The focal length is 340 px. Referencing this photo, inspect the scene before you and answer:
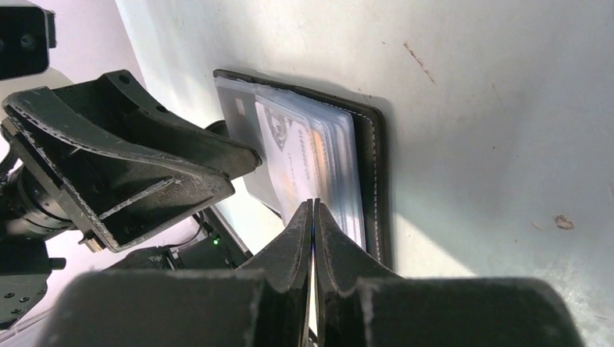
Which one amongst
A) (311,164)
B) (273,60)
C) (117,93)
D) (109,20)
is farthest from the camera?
(109,20)

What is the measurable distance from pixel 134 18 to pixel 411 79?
0.436 meters

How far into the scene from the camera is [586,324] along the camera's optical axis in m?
0.088

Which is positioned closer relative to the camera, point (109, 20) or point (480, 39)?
point (480, 39)

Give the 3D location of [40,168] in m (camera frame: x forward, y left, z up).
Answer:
(0.193, 0.152, 0.003)

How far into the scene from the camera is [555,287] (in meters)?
0.091

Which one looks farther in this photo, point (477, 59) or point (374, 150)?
point (374, 150)

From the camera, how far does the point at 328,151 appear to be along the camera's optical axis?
134mm

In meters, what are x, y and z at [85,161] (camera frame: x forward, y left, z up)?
(0.197, 0.128, 0.007)

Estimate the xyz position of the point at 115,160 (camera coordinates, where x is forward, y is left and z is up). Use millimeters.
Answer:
(196, 110, 8)

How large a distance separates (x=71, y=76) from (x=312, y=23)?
0.550 meters

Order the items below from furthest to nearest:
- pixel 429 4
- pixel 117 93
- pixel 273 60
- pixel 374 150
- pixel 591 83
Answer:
pixel 117 93 > pixel 273 60 > pixel 374 150 > pixel 429 4 > pixel 591 83

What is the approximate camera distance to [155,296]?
0.107 feet

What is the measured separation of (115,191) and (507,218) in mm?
203

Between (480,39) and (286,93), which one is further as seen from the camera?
(286,93)

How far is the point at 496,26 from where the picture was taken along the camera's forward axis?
0.077 m

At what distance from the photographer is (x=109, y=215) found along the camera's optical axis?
0.200 meters

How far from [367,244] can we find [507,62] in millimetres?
97

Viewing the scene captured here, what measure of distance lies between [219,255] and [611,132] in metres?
0.443

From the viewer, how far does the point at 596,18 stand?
2.43 inches

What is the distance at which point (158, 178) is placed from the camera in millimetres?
193

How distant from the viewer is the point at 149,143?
0.231 metres
